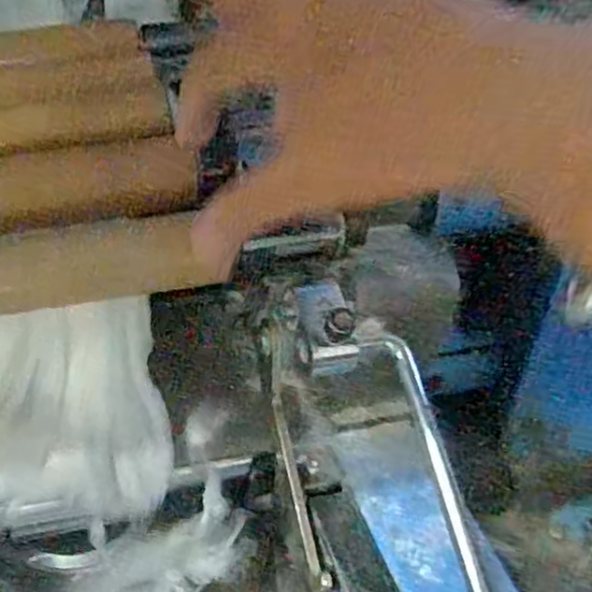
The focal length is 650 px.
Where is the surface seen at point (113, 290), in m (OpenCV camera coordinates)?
(-0.092, -0.001, 0.320)

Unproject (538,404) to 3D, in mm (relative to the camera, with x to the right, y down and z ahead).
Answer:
(151, 77, 461)

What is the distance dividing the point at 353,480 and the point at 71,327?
165 millimetres

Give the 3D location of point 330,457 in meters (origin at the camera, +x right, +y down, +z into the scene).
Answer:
(0.017, 0.088, 0.346)

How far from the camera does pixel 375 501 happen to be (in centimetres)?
32.8

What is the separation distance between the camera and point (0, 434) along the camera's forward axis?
30.9cm

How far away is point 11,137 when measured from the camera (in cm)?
34.3

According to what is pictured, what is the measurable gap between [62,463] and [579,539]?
0.33 meters

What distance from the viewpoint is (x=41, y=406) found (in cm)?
31.6

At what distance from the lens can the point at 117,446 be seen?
0.31 meters

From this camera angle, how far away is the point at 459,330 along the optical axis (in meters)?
0.45

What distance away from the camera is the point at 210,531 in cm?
33.8

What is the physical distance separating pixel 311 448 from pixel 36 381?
5.91 inches

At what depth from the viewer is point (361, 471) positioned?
13.60 inches

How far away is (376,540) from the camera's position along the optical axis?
31.0cm
